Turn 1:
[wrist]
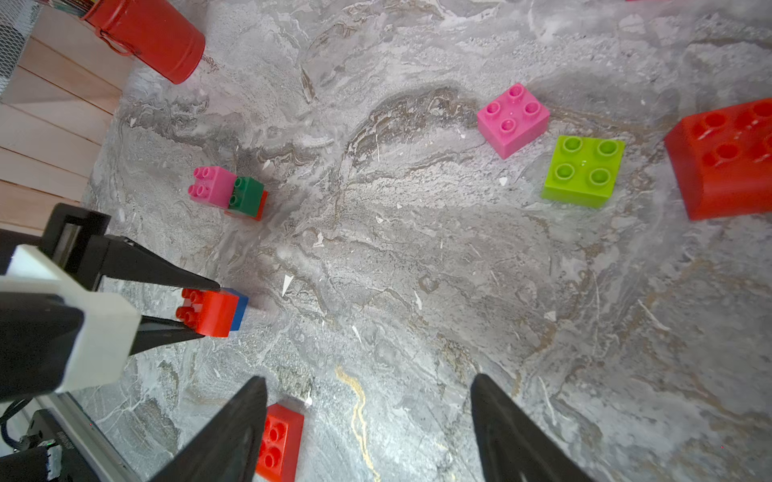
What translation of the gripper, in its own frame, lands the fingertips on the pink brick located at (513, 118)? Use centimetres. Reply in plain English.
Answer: Roughly 9.1 cm to the right, 7.4 cm up and 12.7 cm forward.
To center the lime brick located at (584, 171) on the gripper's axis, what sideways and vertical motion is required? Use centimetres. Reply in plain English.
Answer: Needs 12.2 cm to the right and 5.1 cm up to point at the lime brick located at (584, 171).
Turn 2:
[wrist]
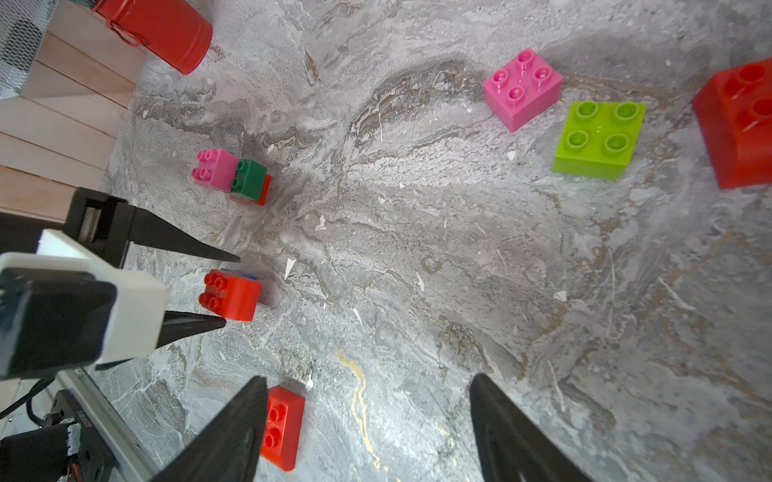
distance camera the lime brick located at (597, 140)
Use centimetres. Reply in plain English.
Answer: Around 14.3 cm.
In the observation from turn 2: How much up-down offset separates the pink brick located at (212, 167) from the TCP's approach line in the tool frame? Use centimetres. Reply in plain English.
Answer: Estimate: 3.2 cm up.
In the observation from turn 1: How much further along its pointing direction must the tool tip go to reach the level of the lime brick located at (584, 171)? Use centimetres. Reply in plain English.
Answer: 9.4 cm or so.
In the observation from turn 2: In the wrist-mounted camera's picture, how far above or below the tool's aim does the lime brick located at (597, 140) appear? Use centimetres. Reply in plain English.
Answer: A correction of 6.7 cm up.
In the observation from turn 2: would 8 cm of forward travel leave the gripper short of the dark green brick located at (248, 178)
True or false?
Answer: True.
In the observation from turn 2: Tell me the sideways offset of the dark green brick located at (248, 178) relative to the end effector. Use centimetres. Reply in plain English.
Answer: Close to 11.7 cm to the left.
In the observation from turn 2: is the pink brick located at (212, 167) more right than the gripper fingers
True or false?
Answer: False.
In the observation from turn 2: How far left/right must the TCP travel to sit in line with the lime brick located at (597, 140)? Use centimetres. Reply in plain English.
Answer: Approximately 11.9 cm to the right.
